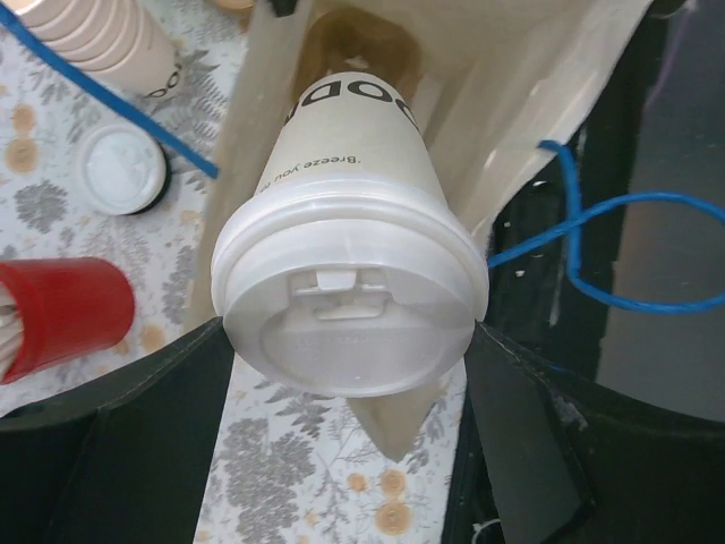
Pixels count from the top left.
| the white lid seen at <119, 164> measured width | 9.3 centimeters |
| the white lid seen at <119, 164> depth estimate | 45.2 centimeters |
